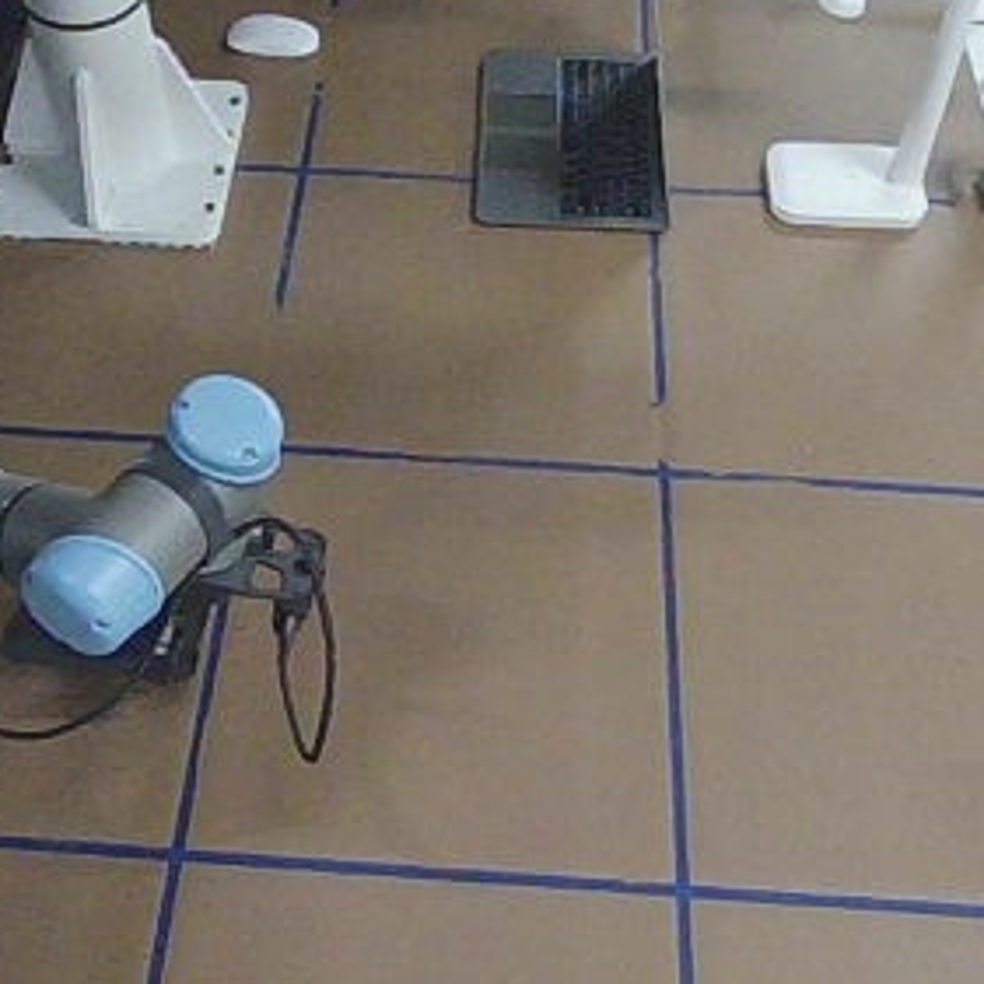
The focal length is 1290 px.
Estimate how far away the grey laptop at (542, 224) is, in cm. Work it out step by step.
True size ≈ 14.5 cm
Edges: (477, 222), (607, 225)
Size in pixels = sqrt((607 - 477)^2 + (225 - 222)^2) = 130 px
Depth = focal length * true size / size in pixels = 1290 * 14.5 / 130 = 143.9 cm
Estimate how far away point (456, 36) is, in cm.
163.0
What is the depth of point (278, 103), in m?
1.557
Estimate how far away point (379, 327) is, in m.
1.346
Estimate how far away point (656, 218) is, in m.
1.436
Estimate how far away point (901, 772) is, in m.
1.064
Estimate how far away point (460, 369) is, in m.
1.311
